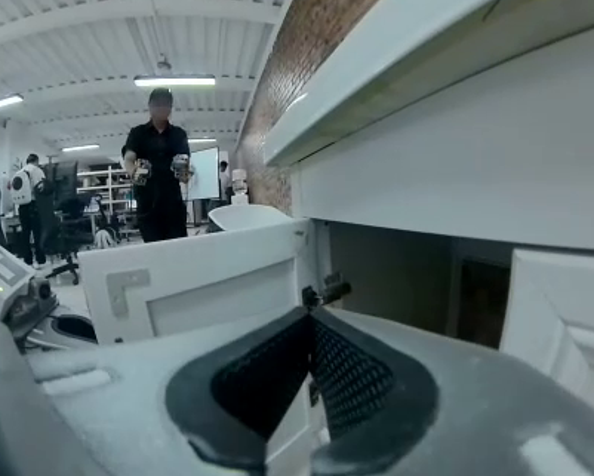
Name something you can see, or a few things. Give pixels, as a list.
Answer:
- open door (191, 281)

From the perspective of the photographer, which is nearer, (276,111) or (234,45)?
(276,111)

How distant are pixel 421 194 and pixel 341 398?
12.9 centimetres

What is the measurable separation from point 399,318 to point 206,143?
16.620 ft

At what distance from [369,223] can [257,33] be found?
3.202 m

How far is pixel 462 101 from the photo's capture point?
0.092m

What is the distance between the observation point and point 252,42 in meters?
2.251

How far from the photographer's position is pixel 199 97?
3.534 m

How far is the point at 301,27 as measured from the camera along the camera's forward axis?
122.1 centimetres

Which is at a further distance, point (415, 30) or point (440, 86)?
point (440, 86)

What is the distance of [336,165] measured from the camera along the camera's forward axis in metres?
0.239

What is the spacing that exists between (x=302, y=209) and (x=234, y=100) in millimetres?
4503

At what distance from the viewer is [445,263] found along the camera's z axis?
525 millimetres

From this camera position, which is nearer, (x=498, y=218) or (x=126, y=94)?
(x=498, y=218)

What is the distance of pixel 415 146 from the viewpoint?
134 millimetres

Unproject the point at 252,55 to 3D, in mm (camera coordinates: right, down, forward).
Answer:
(-695, -2585, 2547)

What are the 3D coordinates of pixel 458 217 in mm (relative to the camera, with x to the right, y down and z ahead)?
(96, -9, 115)

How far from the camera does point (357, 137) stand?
7.62 inches
